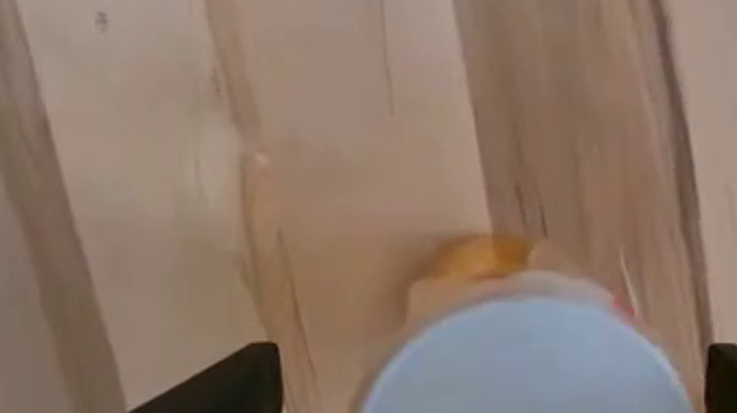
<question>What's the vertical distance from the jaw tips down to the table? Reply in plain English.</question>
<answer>I'd estimate 47 mm.</answer>
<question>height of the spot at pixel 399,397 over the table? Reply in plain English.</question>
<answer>It's 66 mm up.</answer>
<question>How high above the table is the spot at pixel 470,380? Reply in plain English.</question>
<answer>It's 66 mm up.</answer>
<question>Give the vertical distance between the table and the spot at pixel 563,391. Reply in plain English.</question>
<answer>It's 66 mm up.</answer>
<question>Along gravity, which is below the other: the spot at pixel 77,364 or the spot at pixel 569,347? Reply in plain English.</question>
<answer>The spot at pixel 77,364 is lower.</answer>
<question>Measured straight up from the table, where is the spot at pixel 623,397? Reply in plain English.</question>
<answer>It's 66 mm up.</answer>
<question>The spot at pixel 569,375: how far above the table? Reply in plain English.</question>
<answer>It's 66 mm up.</answer>
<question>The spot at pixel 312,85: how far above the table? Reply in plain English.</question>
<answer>Its height is 0 mm.</answer>
